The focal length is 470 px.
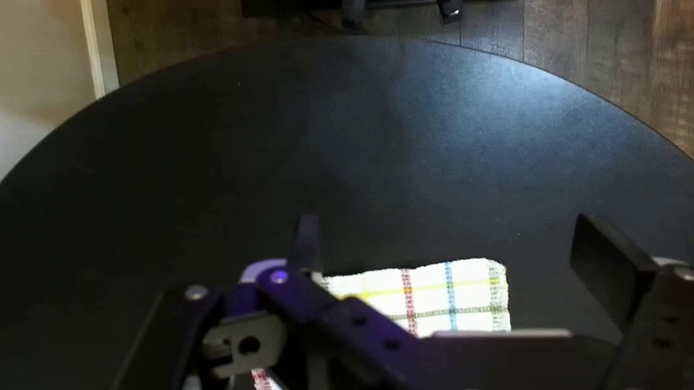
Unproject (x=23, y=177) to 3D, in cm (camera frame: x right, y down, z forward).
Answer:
(-35.4, -1.9, 52.7)

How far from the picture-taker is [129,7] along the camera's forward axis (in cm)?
128.5

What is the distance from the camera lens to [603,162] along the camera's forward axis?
437 millimetres

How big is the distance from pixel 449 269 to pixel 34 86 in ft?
3.455

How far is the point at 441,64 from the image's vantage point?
1.449 ft

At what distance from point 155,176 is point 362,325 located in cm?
46.5

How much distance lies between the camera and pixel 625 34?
109.7cm

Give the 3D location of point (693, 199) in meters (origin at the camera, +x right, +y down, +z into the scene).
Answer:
(0.327, 0.004, 0.431)

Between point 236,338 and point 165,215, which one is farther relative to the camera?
point 165,215

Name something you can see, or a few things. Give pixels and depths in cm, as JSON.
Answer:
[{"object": "towel", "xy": [429, 293], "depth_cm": 48.3}]

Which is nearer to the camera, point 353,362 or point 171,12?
point 353,362

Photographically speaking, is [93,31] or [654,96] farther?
[93,31]

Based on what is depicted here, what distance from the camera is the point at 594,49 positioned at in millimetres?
1113

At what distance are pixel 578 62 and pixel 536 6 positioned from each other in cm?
17.2

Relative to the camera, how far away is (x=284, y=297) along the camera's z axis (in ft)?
0.355

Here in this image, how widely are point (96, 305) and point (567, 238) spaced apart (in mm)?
517

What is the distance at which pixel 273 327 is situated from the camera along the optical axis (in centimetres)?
11.2

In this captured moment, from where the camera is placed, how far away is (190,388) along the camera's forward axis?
83 mm
